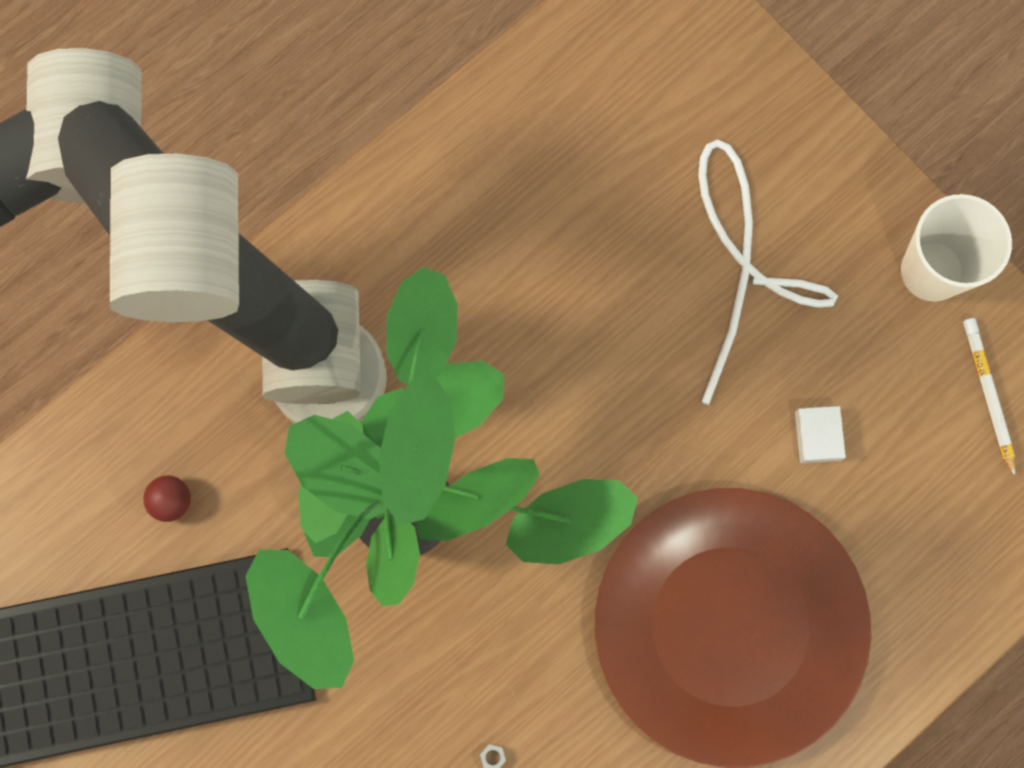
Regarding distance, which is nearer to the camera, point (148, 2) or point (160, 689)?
point (160, 689)

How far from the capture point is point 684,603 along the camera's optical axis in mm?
1302

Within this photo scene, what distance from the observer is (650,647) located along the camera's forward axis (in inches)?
50.91

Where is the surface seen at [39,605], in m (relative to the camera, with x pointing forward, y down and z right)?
(1.287, 0.187, -0.398)

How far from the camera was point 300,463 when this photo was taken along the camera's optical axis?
3.468 feet

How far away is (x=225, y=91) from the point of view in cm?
226.0

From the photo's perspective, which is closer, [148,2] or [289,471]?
[289,471]

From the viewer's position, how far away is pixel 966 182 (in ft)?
7.360

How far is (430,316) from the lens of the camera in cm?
110.6

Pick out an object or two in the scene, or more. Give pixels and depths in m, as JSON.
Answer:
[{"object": "block", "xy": [820, 434], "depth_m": 1.317}, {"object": "nut", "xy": [492, 748], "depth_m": 1.271}]

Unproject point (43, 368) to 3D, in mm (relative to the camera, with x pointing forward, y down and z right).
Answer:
(2174, -22, -667)

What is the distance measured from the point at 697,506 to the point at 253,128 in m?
1.187

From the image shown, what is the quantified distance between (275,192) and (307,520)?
1185 mm

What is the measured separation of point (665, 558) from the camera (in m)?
1.305

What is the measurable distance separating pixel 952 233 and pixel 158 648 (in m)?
0.772

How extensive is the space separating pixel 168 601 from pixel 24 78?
1.242 metres

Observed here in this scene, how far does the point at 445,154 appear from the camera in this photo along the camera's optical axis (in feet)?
4.541
